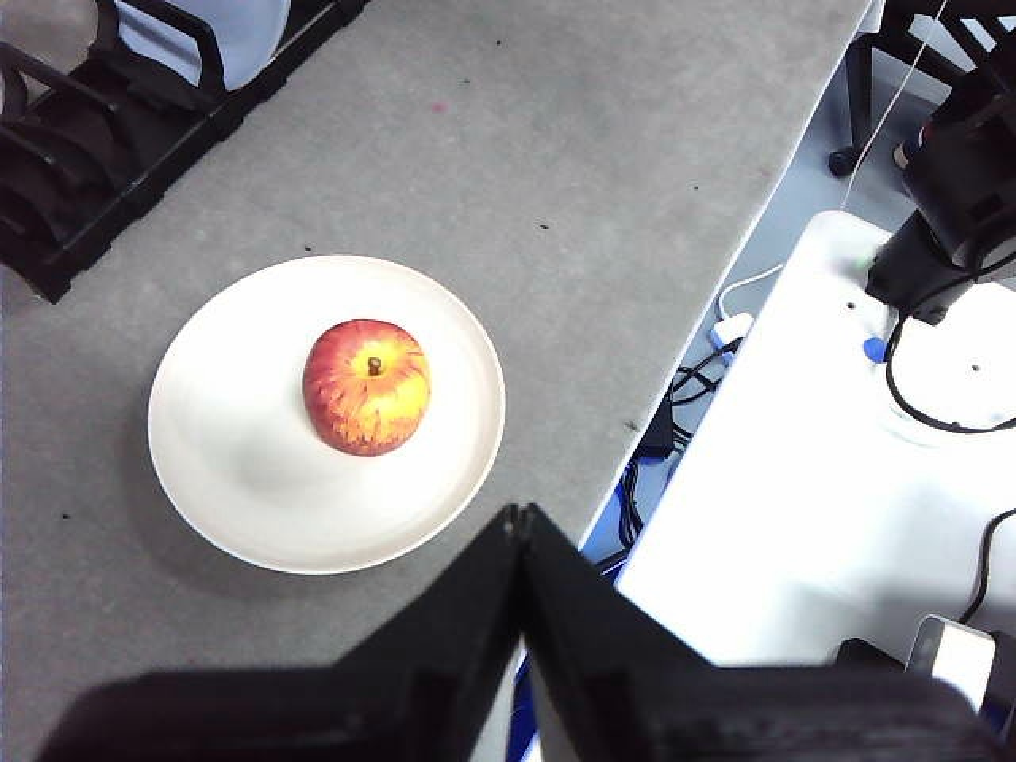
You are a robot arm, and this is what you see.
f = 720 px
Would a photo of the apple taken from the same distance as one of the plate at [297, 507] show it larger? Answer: no
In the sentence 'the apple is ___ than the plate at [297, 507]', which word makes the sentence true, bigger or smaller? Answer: smaller
